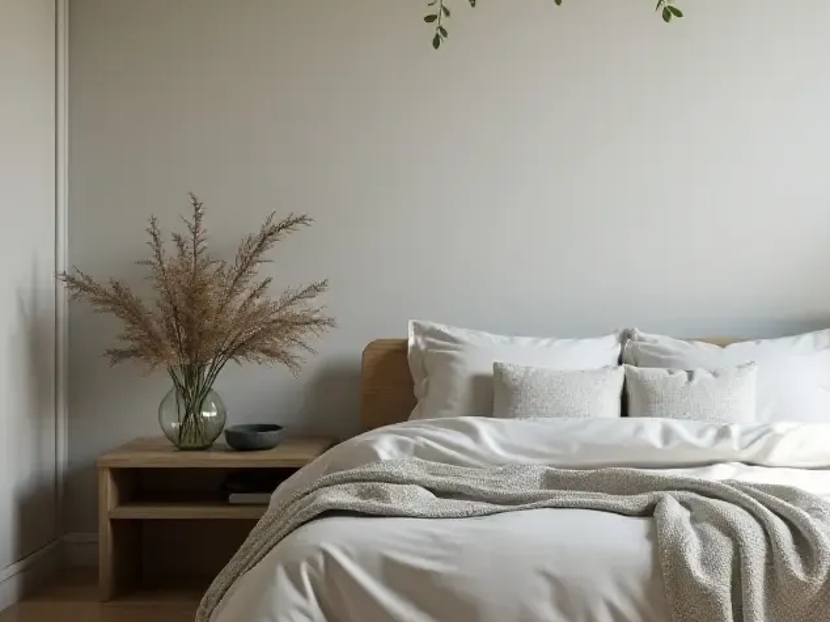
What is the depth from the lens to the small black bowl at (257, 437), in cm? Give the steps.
Edge pixels: (224, 437), (280, 437)
Physical span parallel to the image plane ≈ 17.8 cm
Span in pixels = 280 − 224 = 56 px
Focal length ≈ 1590 px
Distance from the camera = focal length × physical span / span in pixels = 1590 × 17.8 / 56 = 505.4 cm
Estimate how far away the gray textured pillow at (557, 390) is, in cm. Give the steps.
Edge pixels: (492, 390), (622, 393)
Physical span parallel to the image plane ≈ 38.7 cm
Span in pixels = √((622 − 492)² + (393 − 390)²) = 130 px
Distance from the camera = focal length × physical span / span in pixels = 1590 × 38.7 / 130 = 473.3 cm
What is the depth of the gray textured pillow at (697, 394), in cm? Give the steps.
Edge pixels: (626, 395), (755, 394)
Physical span parallel to the image plane ≈ 38.8 cm
Span in pixels = √((755 − 626)² + (395 − 394)²) = 129 px
Distance from the camera = focal length × physical span / span in pixels = 1590 × 38.8 / 129 = 478.2 cm
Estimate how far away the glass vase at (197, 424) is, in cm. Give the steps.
Edge pixels: (158, 417), (226, 417)
Physical span parallel to the image plane ≈ 21.8 cm
Span in pixels = 226 − 158 = 68 px
Distance from the camera = focal length × physical span / span in pixels = 1590 × 21.8 / 68 = 509.7 cm
